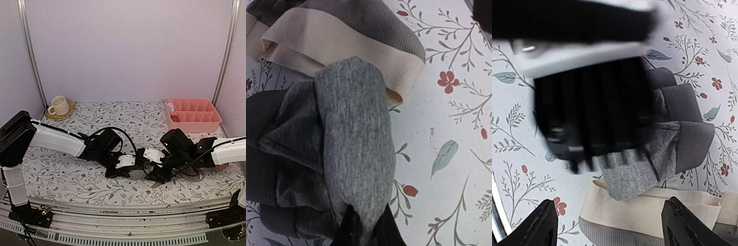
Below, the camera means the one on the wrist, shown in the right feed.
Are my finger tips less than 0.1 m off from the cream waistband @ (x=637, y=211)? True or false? True.
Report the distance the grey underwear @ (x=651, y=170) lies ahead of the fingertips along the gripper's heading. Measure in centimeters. 4.4 cm.
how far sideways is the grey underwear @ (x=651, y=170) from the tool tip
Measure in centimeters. 3.3 cm right.
